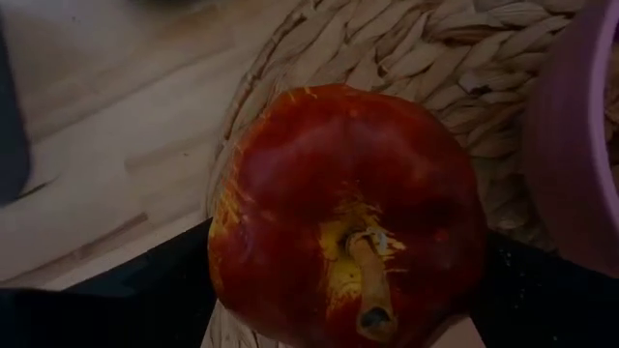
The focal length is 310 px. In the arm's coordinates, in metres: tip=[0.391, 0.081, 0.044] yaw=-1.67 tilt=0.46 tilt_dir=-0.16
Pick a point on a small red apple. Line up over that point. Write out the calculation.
Small red apple: pixel (344, 213)
Spot straight below the gripper: (340, 231)
Offset right in the image ~ -0.005 m
Offset up in the image ~ 0.007 m
Image right, in the arm's axes = (cos(yaw), sin(yaw)) = (cos(-1.67), sin(-1.67)) = (-0.099, -0.995)
Image up, in the arm's axes = (-sin(yaw), cos(yaw)) = (0.995, -0.099)
Move = offset right * image right + offset up * image up = -0.005 * (-0.099, -0.995) + 0.007 * (0.995, -0.099) = (0.007, 0.004) m
New position = tip + move = (0.391, 0.081) + (0.007, 0.004) = (0.398, 0.085) m
Length of the move = sqrt(0.007**2 + 0.004**2) = 0.008 m
Lined up before the move (within 0.02 m)? 0.008 < 0.02, so yes
